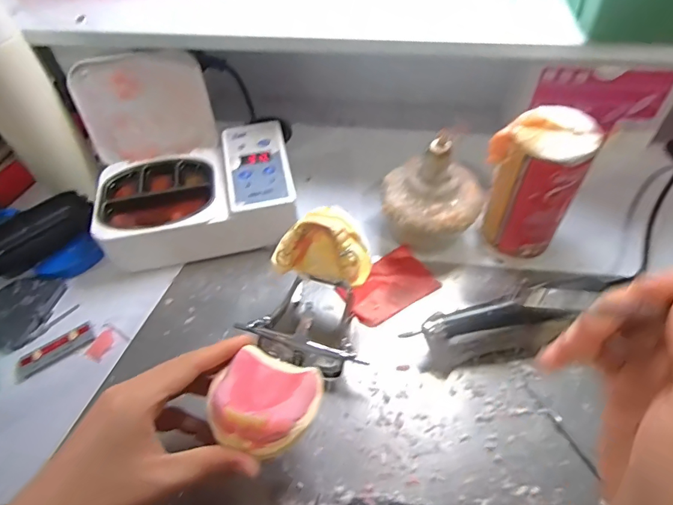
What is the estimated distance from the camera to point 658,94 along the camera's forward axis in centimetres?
47.2

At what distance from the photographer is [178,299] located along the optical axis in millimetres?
419

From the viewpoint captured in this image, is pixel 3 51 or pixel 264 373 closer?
pixel 264 373

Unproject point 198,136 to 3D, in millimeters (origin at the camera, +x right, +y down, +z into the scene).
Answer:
(-150, -126, 487)

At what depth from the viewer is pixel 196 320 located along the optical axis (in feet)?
1.317

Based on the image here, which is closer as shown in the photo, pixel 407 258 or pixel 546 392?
pixel 546 392

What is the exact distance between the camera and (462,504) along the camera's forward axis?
0.305 meters

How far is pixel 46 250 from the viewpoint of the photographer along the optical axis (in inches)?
17.75

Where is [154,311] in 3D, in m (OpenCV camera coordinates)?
(-0.167, 0.054, 0.411)

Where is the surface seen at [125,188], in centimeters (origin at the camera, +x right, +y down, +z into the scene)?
(-21.4, -6.5, 45.5)

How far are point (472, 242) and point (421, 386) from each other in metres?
0.162

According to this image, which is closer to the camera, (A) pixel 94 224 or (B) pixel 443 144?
(B) pixel 443 144

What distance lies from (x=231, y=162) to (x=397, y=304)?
213mm

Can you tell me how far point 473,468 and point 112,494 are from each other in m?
0.232

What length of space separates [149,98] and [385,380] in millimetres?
357

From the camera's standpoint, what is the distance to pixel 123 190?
1.489 feet

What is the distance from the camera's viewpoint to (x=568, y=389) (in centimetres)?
34.6

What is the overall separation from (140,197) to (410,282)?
0.275 m

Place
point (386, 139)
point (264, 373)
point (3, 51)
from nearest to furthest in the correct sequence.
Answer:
point (264, 373)
point (3, 51)
point (386, 139)

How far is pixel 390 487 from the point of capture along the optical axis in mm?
313

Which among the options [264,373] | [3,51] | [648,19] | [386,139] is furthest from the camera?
[386,139]

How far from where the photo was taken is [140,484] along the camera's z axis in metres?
0.246

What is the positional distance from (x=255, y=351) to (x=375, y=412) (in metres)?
0.108
